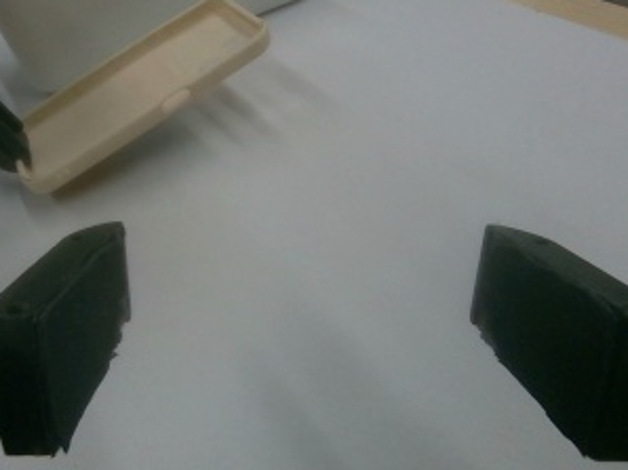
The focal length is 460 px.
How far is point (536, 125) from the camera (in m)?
0.275
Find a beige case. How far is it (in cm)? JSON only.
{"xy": [95, 116], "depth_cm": 29.2}
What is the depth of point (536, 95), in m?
0.293
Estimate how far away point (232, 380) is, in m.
0.189
